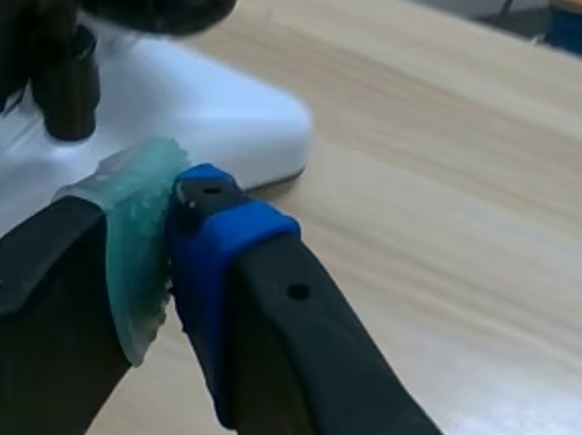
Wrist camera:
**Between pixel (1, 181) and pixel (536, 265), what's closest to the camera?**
pixel (1, 181)

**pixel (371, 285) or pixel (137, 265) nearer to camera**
pixel (137, 265)

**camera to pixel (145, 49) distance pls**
39.7cm

